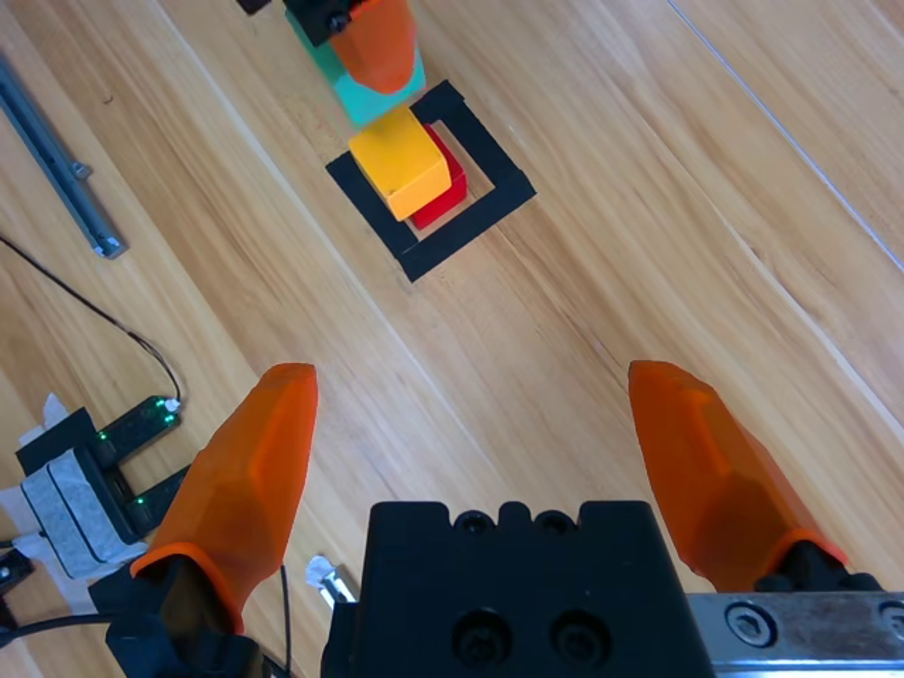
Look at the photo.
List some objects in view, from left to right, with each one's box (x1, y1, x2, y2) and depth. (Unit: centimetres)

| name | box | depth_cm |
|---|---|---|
| metal rail | [0, 54, 127, 258] | 37.1 |
| black electronic device | [16, 408, 96, 476] | 36.7 |
| black electronic device | [90, 397, 181, 470] | 35.4 |
| black electronic device | [124, 466, 189, 534] | 34.9 |
| black tape square | [326, 81, 535, 281] | 36.8 |
| yellow block | [350, 106, 451, 220] | 29.1 |
| red block | [410, 126, 468, 230] | 35.6 |
| metal rail | [688, 592, 904, 678] | 7.3 |

